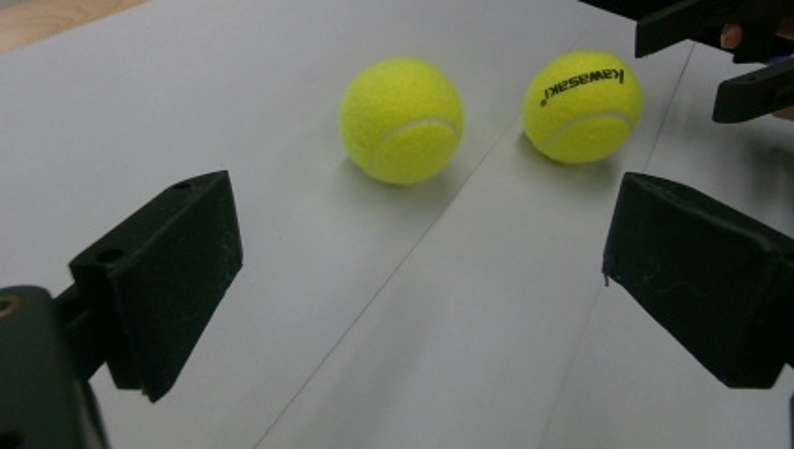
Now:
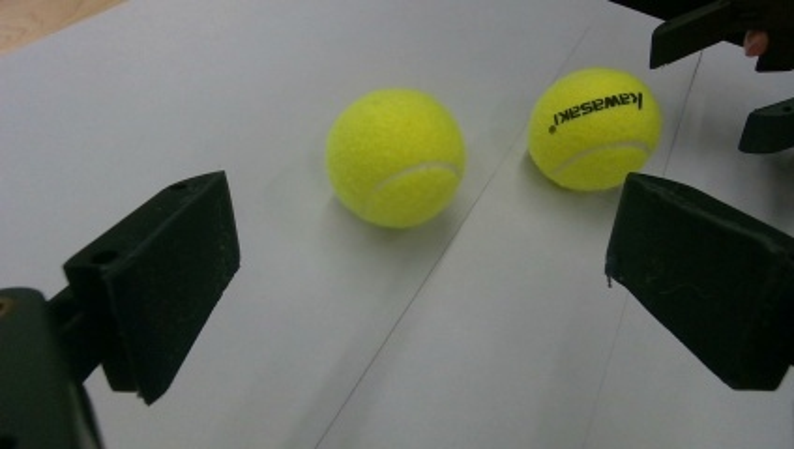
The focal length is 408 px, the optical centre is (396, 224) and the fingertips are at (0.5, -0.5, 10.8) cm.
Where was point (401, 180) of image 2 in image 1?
[406, 132]
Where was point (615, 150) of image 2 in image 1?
[599, 120]
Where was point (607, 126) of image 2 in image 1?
[592, 97]
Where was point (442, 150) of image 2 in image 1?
[442, 108]
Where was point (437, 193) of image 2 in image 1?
[437, 147]
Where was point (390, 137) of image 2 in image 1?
[397, 94]
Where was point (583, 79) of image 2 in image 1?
[571, 58]
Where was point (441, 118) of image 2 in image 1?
[442, 82]
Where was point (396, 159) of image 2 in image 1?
[402, 113]
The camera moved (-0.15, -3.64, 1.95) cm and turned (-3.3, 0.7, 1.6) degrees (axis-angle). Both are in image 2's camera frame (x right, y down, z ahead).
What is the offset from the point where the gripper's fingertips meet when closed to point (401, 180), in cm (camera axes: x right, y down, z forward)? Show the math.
Match in image 1: (406, 132)
Lens distortion: small
Without the rotation = (406, 132) rotated by (3.3, -0.7, -1.6) degrees = (398, 107)
Shift in y = 107 - 180 = -73 px
Pixels from centre = 107 - 224 = -117 px
Depth = (focal length · move down - pixels from centre · move ahead) / shift = (408 · (-3.64) - (-117) · 1.95) / (-73) = (-1485.12 - (-228.15)) / (-73) = -1256.97 / (-73) = 17.2 cm
Right of the camera = (x - centre x) · depth / focal length = (401 - 396) · 17.2 / 408 = 0.2 cm
Down from the camera = (y - centre y) · depth / focal length = (180 - 224) · 17.2 / 408 = -1.9 cm
Offset = (right, down, depth) - fingertips = (0.2, -1.9, 17.2) - (0.5, -0.5, 10.8) = (-0.3, -1.4, 6.4) cm
Between the fingers? no
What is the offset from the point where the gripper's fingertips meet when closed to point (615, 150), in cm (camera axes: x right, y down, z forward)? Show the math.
Match in image 1: (599, 120)
Lens distortion: small
Without the rotation = (599, 120) rotated by (3.3, -0.7, -1.6) degrees = (593, 90)
Shift in y = 90 - 150 = -60 px
Pixels from centre = 90 - 224 = -134 px
Depth = (focal length · move down - pixels from centre · move ahead) / shift = (408 · (-3.64) - (-134) · 1.95) / (-60) = (-1485.12 - (-261.3)) / (-60) = -1223.82 / (-60) = 20.4 cm
Right of the camera = (x - centre x) · depth / focal length = (615 - 396) · 20.4 / 408 = 10.9 cm
Down from the camera = (y - centre y) · depth / focal length = (150 - 224) · 20.4 / 408 = -3.7 cm
Offset = (right, down, depth) - fingertips = (10.9, -3.7, 20.4) - (0.5, -0.5, 10.8) = (10.4, -3.2, 9.6) cm
Between the fingers? no
